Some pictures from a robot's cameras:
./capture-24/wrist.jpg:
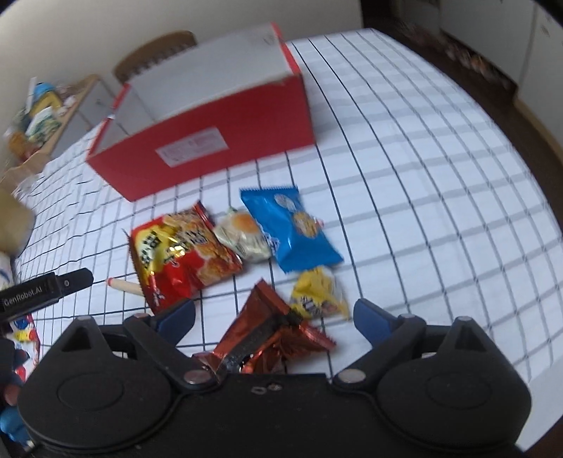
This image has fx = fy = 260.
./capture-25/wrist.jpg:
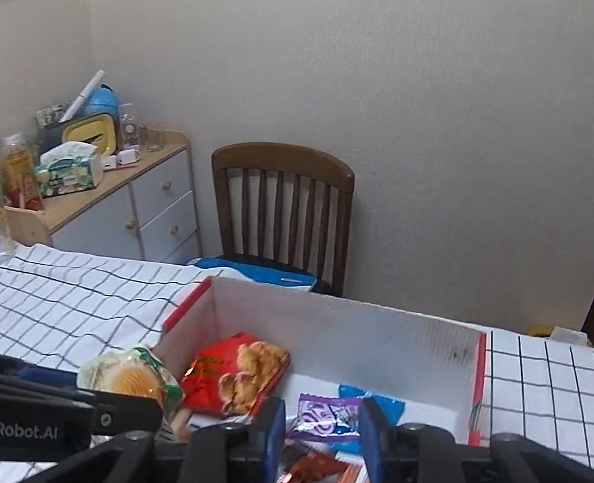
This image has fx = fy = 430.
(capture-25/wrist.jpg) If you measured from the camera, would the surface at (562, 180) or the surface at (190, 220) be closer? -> the surface at (562, 180)
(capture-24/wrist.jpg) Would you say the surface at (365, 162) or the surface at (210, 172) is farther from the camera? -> the surface at (210, 172)
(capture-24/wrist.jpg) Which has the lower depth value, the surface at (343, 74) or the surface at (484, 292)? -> the surface at (484, 292)
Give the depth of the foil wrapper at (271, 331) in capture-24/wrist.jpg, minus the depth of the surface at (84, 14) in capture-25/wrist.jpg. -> -93.8 cm
